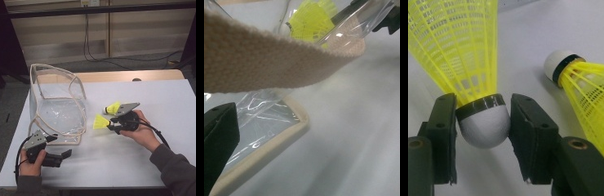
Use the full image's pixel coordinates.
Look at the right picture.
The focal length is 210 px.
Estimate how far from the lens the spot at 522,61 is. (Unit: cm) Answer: About 18.9 centimetres from the camera.
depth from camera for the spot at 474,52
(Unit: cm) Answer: 9.5 centimetres.
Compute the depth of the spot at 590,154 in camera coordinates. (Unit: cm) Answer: Estimated at 6.8 centimetres.
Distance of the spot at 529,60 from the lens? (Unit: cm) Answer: Looks like 19.1 centimetres.
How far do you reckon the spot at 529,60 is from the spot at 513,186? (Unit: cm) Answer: roughly 10.8 centimetres
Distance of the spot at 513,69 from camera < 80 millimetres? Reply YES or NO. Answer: NO.
